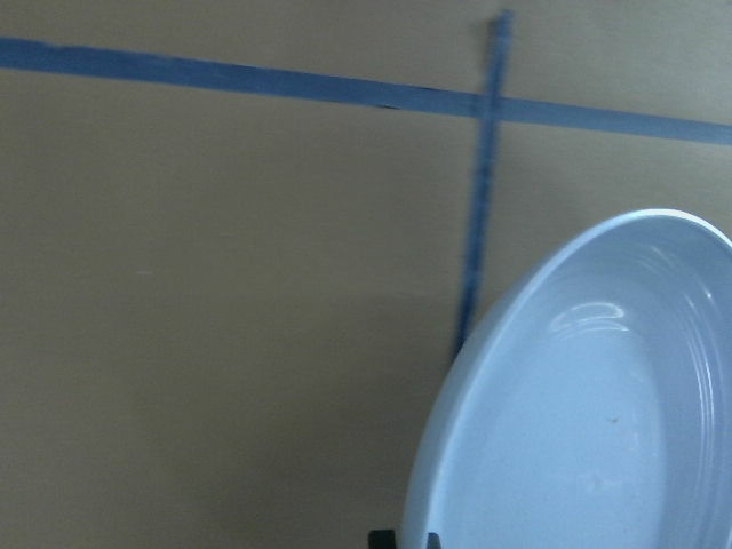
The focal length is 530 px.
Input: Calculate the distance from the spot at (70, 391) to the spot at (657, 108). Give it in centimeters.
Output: It's about 28.8 cm.
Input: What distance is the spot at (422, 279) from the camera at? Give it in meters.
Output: Approximately 0.230 m.
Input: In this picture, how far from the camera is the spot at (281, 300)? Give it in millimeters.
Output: Its depth is about 209 mm.
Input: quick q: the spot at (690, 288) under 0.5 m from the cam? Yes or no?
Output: yes
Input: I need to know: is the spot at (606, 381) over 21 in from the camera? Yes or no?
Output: no
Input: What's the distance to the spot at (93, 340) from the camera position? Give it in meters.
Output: It's about 0.187 m away.
